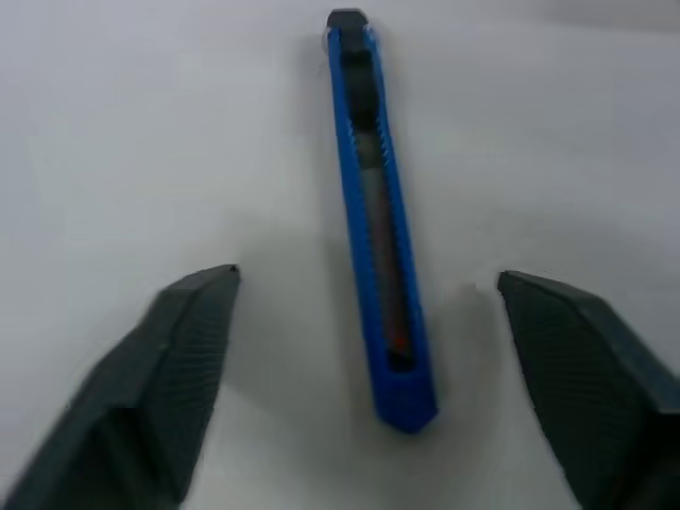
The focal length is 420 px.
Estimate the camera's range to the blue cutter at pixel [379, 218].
About 10.0 cm
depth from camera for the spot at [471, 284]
About 10.4 cm
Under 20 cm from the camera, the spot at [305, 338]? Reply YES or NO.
YES
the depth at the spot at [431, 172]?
About 11.3 cm
